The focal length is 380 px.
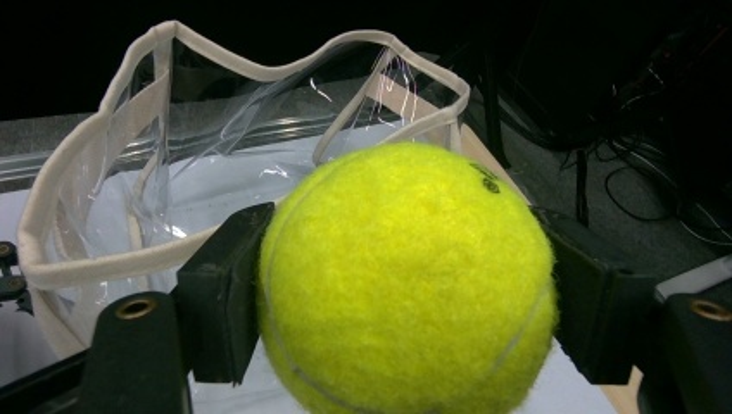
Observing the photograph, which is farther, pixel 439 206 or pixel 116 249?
pixel 116 249

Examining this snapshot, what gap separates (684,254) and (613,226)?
0.817 feet

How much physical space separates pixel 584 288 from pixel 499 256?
0.020m

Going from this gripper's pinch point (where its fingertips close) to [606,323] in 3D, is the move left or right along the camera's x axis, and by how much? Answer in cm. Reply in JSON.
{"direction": "right", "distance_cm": 3.6}

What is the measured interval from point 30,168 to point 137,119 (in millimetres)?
1222

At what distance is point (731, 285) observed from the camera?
4.046 ft

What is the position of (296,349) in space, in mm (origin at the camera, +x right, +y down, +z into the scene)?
(-13, 27, 70)

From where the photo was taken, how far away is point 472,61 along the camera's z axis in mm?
1416

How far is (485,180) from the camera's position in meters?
0.080

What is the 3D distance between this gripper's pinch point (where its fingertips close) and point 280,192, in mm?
316

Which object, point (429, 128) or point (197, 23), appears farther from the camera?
point (197, 23)

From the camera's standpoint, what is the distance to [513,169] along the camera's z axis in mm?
1440

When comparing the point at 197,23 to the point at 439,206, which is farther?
the point at 197,23

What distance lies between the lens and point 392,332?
65 millimetres

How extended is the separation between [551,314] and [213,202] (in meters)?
0.371

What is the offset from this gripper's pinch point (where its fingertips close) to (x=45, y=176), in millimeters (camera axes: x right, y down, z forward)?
(-129, -18, 27)

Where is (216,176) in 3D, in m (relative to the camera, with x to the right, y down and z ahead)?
(-0.160, -0.032, 0.404)

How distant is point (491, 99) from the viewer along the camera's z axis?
1434 mm

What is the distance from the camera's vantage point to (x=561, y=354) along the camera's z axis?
0.350 meters

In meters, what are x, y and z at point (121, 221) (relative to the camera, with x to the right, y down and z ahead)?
(-0.233, 0.015, 0.357)

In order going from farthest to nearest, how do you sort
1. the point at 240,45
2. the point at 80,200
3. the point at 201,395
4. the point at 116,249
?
the point at 240,45, the point at 116,249, the point at 201,395, the point at 80,200

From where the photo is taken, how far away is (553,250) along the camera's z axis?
83 mm

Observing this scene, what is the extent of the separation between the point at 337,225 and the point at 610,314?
0.053m

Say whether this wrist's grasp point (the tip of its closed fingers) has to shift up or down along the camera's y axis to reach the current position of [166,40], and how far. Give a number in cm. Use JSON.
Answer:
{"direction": "up", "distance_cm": 11.1}

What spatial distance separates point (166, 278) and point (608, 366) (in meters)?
0.343

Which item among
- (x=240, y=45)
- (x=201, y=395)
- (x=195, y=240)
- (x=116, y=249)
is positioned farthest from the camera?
(x=240, y=45)

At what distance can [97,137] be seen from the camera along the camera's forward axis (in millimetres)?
171
